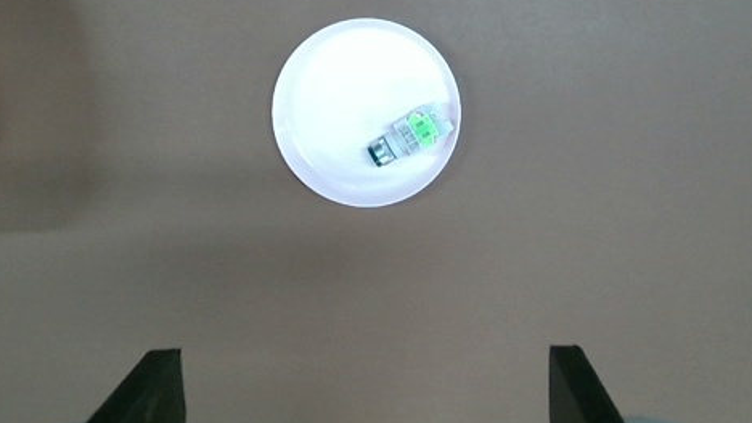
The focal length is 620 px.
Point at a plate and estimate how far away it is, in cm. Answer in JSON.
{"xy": [359, 73], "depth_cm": 61.4}
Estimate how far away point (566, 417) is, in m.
0.133
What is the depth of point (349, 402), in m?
0.653
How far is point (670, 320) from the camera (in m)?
0.641
